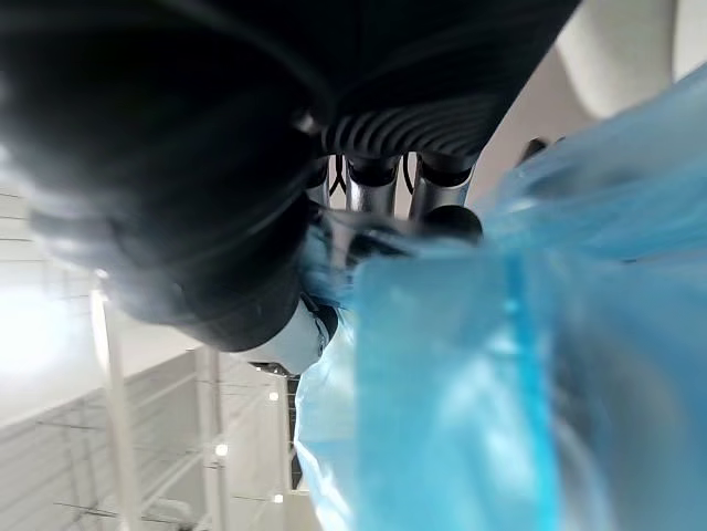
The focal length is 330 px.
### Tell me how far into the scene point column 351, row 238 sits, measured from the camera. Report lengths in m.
The distance between the lens and point column 351, row 238 is 0.099 m.

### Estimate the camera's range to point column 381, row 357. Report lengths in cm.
From the lens, point column 381, row 357 is about 8.8 cm away.

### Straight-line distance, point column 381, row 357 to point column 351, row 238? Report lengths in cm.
Point column 381, row 357 and point column 351, row 238 are 3.5 cm apart.

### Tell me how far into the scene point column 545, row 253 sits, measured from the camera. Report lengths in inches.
The depth of point column 545, row 253 is 3.9 in.

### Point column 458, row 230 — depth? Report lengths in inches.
Along the camera's viewing axis, point column 458, row 230 is 4.3 in out.

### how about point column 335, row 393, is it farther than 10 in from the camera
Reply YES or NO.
NO

